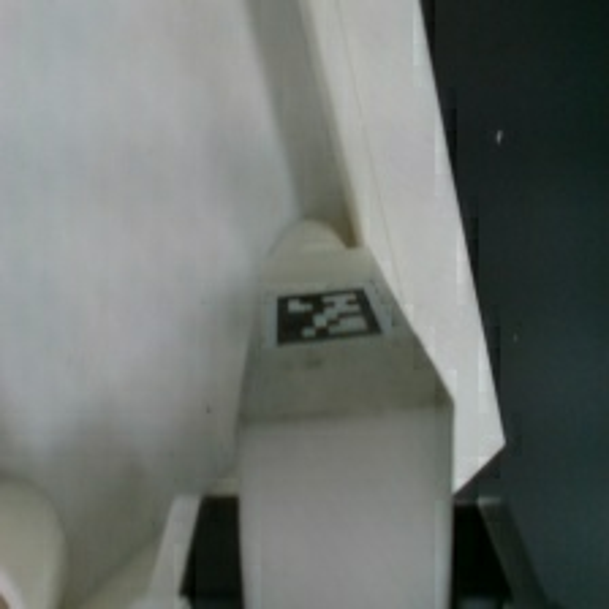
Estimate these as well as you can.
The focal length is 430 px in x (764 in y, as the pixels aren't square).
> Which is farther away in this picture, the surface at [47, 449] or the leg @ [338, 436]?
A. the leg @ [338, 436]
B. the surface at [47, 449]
B.
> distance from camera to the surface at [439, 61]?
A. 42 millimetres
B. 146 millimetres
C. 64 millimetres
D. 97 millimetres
B.
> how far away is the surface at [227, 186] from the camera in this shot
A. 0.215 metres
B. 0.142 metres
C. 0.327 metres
B.
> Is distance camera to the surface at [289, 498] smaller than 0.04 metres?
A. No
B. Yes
A.
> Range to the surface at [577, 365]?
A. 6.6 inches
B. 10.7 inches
A.
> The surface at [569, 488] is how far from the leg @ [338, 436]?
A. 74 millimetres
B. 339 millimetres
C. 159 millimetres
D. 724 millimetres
C.
